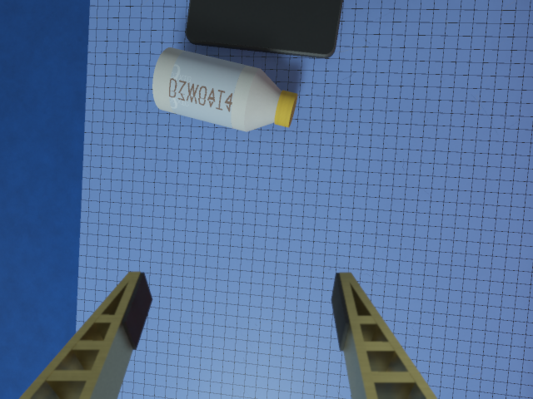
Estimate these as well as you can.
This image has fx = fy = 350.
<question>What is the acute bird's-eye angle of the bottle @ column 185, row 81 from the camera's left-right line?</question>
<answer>Around 15°</answer>
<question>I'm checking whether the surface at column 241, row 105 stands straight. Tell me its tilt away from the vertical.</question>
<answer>Around 67°</answer>
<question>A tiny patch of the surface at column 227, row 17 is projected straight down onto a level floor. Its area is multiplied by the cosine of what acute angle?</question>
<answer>Around 0°</answer>
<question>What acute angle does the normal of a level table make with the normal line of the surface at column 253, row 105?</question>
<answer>Around 37°</answer>
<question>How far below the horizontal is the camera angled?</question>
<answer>Around 83°</answer>
